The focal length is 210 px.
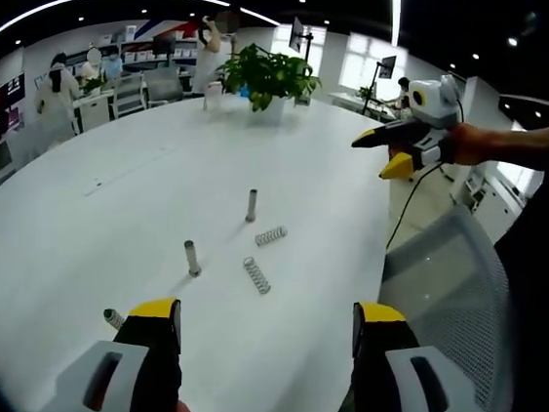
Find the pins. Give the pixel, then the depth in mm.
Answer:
[193, 257], 223 mm

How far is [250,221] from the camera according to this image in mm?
342

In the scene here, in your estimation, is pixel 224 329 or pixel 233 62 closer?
pixel 224 329

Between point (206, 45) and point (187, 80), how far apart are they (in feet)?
14.10

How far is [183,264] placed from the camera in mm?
254

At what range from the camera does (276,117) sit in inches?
31.14

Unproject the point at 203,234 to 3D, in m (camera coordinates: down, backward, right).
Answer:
(0.044, -0.301, -0.109)

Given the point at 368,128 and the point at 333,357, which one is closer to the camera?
the point at 333,357

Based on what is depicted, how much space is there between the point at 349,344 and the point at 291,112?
1106mm

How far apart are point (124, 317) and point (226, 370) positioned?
136 mm

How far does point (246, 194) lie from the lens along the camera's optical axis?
398 millimetres

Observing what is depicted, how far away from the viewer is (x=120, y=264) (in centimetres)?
22.6

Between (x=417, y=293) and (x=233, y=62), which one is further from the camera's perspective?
(x=233, y=62)

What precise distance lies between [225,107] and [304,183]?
2.482 feet

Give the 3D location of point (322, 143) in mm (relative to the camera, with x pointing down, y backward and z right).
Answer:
(-230, -718, 175)

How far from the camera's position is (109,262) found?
0.22 metres

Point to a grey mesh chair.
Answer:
[451, 277]

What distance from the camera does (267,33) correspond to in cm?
448.6

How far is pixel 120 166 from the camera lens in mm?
417
